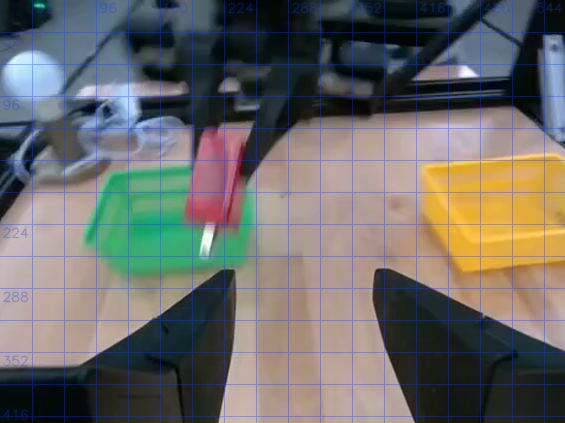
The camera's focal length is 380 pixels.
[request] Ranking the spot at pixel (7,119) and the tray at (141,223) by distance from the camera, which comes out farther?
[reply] The spot at pixel (7,119).
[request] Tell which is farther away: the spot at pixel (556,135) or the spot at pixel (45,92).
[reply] The spot at pixel (556,135).
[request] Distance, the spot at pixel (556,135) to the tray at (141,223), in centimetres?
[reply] 56.6 centimeters.
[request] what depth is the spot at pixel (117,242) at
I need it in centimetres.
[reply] 32.7 centimeters.
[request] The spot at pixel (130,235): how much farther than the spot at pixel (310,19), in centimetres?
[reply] 13.7 centimeters.
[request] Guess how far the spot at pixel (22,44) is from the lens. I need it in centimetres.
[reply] 338.7 centimeters.
